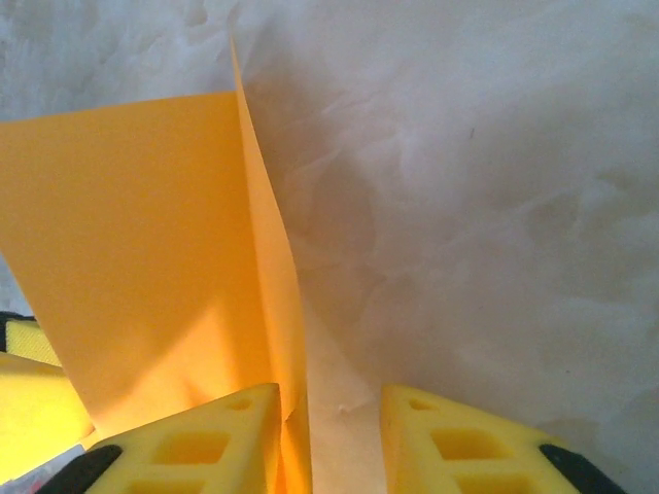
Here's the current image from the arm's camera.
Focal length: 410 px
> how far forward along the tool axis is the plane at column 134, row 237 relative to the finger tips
37 mm
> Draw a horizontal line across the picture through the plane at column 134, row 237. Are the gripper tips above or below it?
Below
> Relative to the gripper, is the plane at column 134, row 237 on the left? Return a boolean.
True
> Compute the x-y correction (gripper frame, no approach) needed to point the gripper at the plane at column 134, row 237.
56 mm to the left, 26 mm up
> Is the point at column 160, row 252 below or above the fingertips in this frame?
Above
